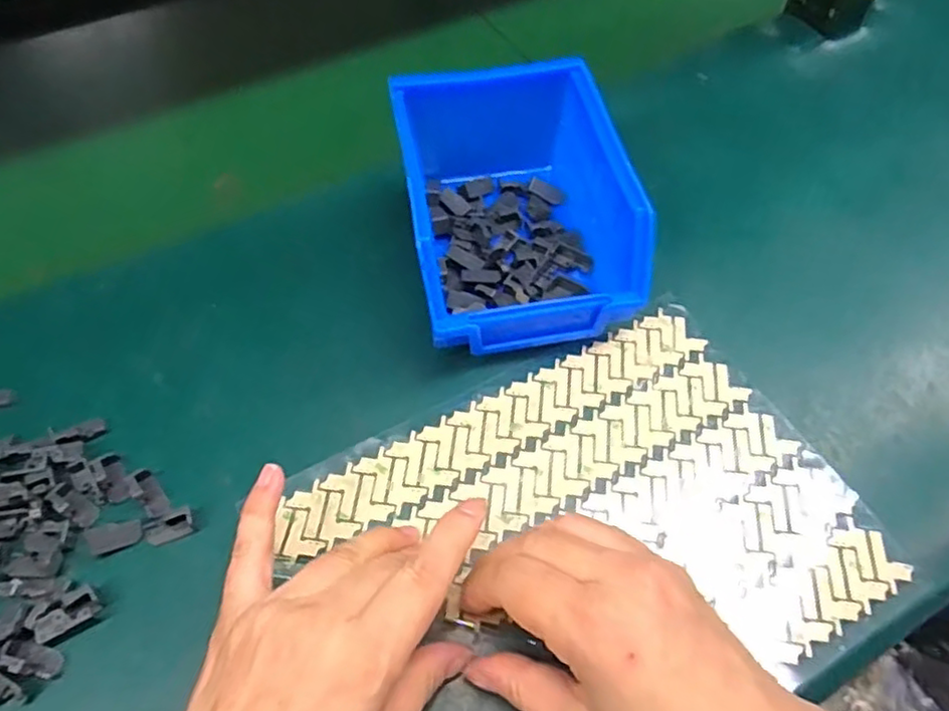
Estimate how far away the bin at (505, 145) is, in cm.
35.2
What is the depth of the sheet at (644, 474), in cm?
29.4
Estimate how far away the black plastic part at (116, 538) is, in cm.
29.3
